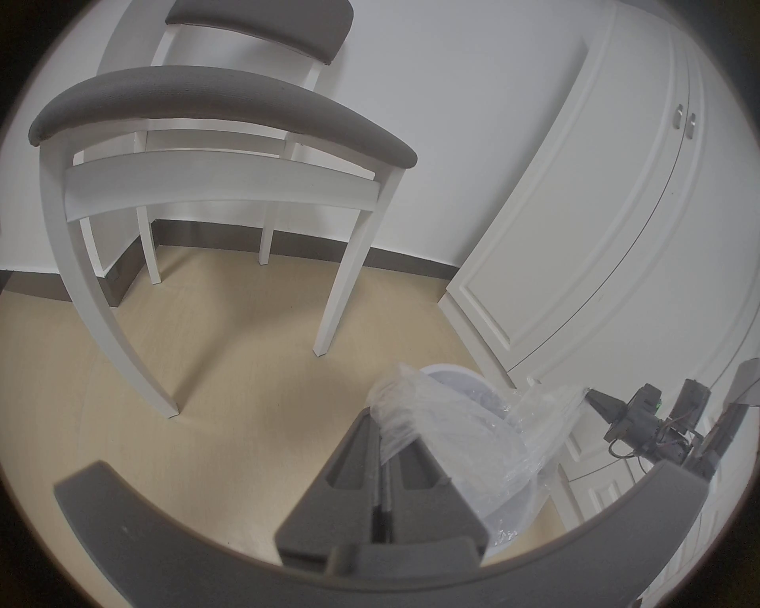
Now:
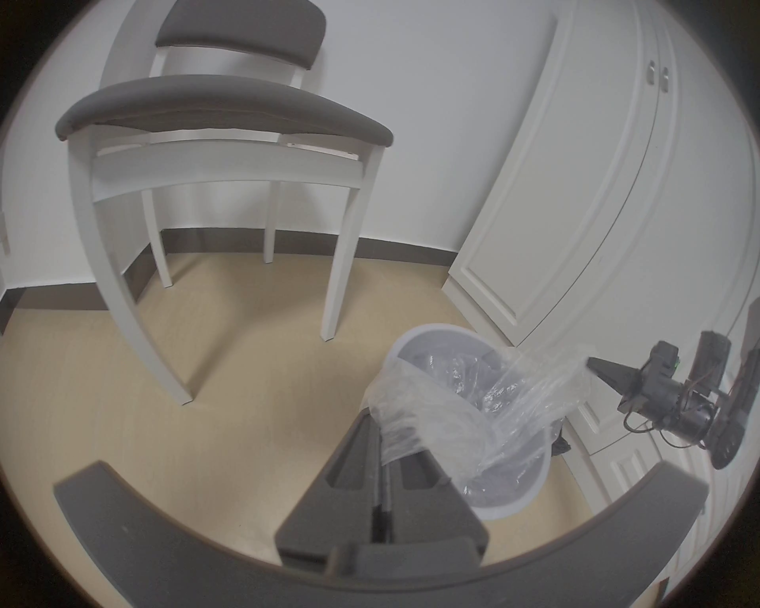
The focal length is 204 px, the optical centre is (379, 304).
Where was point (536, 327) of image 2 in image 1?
[529, 356]
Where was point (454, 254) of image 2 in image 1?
[454, 269]
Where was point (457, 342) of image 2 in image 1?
[456, 382]
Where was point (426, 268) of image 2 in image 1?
[424, 280]
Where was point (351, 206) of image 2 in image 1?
[361, 227]
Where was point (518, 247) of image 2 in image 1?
[520, 274]
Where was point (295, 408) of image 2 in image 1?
[285, 428]
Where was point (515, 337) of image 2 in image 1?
[508, 361]
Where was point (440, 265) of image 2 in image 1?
[439, 278]
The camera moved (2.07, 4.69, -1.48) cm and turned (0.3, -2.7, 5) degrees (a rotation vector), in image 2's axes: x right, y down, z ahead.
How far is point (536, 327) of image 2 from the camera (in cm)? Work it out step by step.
Match in image 1: (529, 356)
Lens distortion: too large to triangulate
Depth ≈ 50.0 cm
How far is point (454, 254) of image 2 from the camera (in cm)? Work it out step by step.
Match in image 1: (454, 269)
Lens distortion: small
With the camera's turn undone = (454, 269) rotated by (-0.3, 2.7, -5) degrees = (462, 263)
Shift in y = 263 - 254 = 9 px, too small to triangulate
Depth ≈ 107.5 cm
